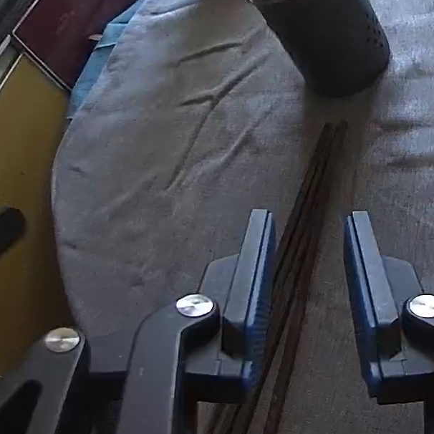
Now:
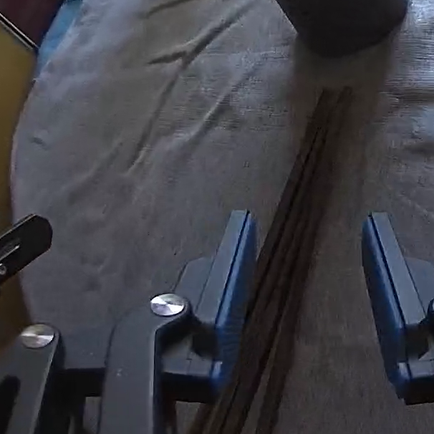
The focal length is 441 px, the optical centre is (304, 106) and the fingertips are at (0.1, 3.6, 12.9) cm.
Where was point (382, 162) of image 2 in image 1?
[369, 174]
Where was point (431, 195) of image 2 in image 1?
[405, 196]
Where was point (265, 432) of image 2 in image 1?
[280, 394]
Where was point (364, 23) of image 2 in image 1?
[356, 72]
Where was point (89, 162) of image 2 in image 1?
[129, 185]
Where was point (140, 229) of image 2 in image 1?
[179, 235]
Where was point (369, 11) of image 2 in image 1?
[360, 63]
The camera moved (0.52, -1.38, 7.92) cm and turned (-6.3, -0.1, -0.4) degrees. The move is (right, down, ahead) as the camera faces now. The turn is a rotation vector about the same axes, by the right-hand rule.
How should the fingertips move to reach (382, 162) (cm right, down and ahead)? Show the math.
Match in image 1: (369, 174)
Lens distortion: small
Without the rotation = (369, 174) rotated by (6.3, 0.1, 0.4) degrees = (369, 125)
Shift in y = 125 - 162 = -37 px
Pixels from centre = 125 - 106 = 19 px
Depth = (focal length * move down - pixels from centre * move ahead) / shift = (441 * (-1.38) - 19 * 7.92) / (-37) = (-608.58 - 150.48) / (-37) = -759.06 / (-37) = 20.5 cm
Right of the camera = (x - centre x) * depth / focal length = (382 - 304) * 20.5 / 441 = 3.6 cm
Down from the camera = (y - centre y) * depth / focal length = (162 - 106) * 20.5 / 441 = 2.6 cm
From the fingertips = (right, down, depth) - fingertips = (3.6, 2.6, 20.5) - (0.1, 3.6, 12.9) = (3.5, -1.0, 7.6) cm
Between the fingers? no
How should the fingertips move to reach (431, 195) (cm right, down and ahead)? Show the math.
Match in image 1: (405, 196)
Lens distortion: small
Without the rotation = (405, 196) rotated by (6.3, 0.1, 0.4) degrees = (404, 147)
Shift in y = 147 - 195 = -48 px
Pixels from centre = 147 - 106 = 41 px
Depth = (focal length * move down - pixels from centre * move ahead) / shift = (441 * (-1.38) - 41 * 7.92) / (-48) = (-608.58 - 324.72) / (-48) = -933.3 / (-48) = 19.4 cm
Right of the camera: about 5.9 cm
Down from the camera: about 4.1 cm
From the fingertips = (right, down, depth) - fingertips = (5.9, 4.1, 19.4) - (0.1, 3.6, 12.9) = (5.8, 0.5, 6.5) cm
Between the fingers? no
